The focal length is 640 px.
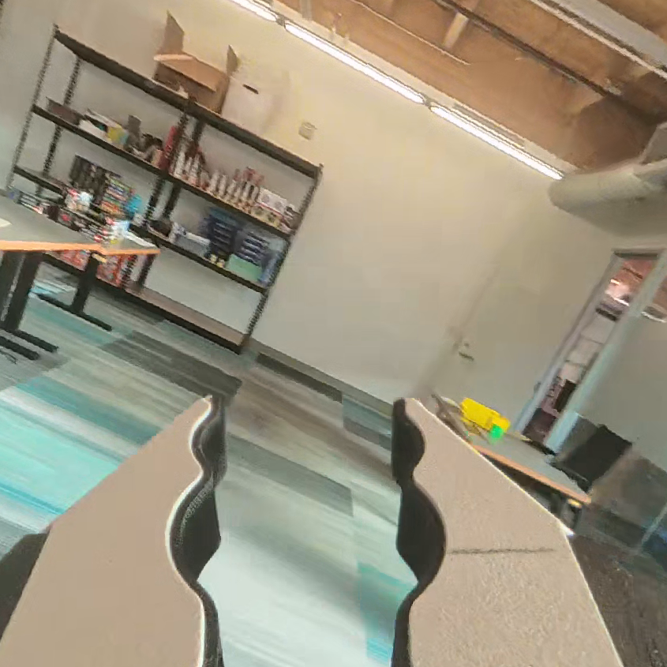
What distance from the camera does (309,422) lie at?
488.2cm

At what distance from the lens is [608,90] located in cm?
558.3

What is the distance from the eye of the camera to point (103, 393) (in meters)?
3.447

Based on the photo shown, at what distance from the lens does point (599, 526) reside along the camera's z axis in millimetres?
4394
